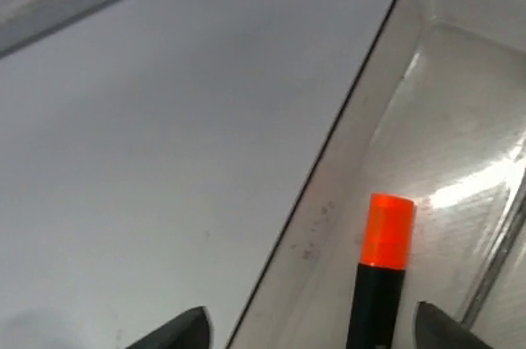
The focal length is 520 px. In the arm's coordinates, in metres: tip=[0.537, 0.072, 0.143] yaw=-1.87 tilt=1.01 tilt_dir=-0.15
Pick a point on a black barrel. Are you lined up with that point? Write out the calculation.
Black barrel: pixel (376, 311)
Spot straight below the gripper: (366, 315)
Offset right in the picture: about 0.005 m
Offset up in the picture: about 0.001 m
Picture right, in the arm's axes = (cos(yaw), sin(yaw)) = (cos(-1.87), sin(-1.87)) = (-0.295, -0.956)
Picture up, in the arm's axes = (-sin(yaw), cos(yaw)) = (0.956, -0.295)
Move = offset right * picture right + offset up * picture up = 0.005 * (-0.295, -0.956) + 0.001 * (0.956, -0.295) = (-0.001, -0.005) m
Goal = tip + move = (0.537, 0.072) + (-0.001, -0.005) = (0.536, 0.067) m
Distance to move = sqrt((-0.001)^2 + (-0.005)^2) = 0.005 m
Lined up (within 0.02 m)? 0.005 < 0.02, so yes
